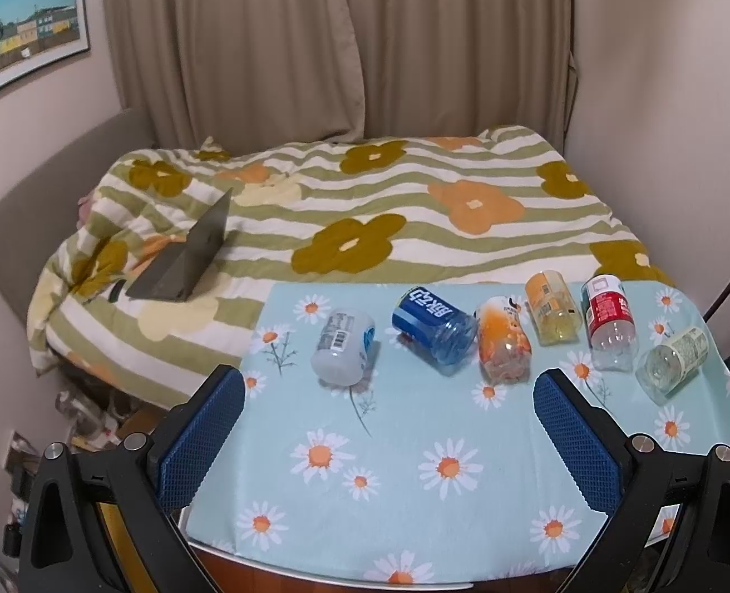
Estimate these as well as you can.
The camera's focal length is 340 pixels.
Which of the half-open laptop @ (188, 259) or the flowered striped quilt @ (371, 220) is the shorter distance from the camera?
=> Closer: the half-open laptop
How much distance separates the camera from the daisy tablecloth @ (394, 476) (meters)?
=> It's about 0.314 m away.
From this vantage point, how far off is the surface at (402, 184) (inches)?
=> Maybe 39.8 in.
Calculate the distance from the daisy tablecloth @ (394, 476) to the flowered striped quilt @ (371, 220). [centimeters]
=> It's about 73.1 cm.
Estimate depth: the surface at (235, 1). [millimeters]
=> Approximately 991 mm.
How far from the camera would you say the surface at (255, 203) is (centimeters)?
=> Estimated at 105.9 cm.
